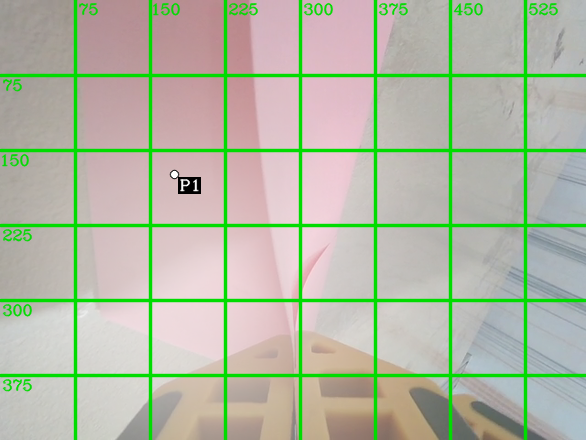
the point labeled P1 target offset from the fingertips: Left by 29mm / up by 43mm / forward by 14mm.
